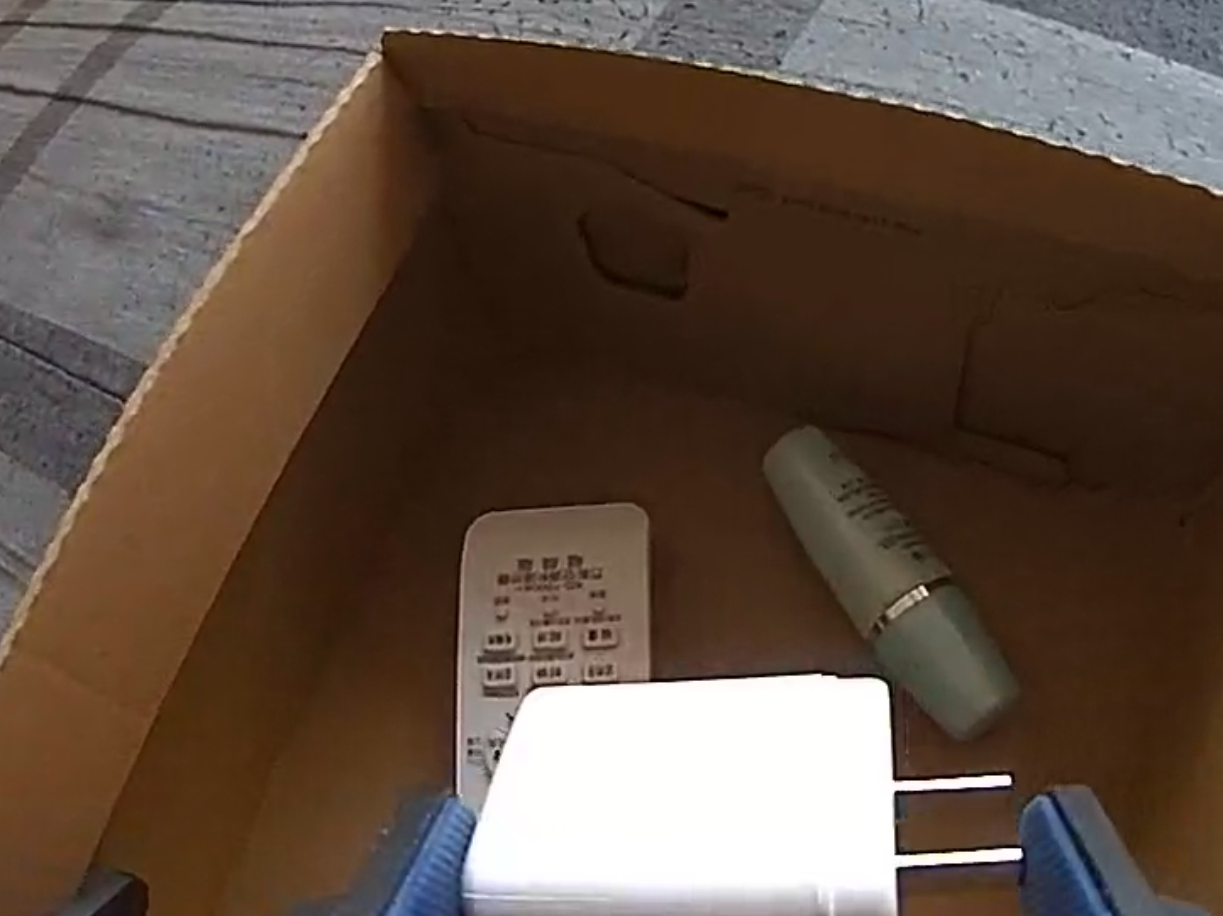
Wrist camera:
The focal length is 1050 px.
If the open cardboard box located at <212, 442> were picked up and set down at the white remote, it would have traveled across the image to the right.
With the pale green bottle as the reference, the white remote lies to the left in the picture.
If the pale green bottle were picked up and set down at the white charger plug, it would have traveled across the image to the left.
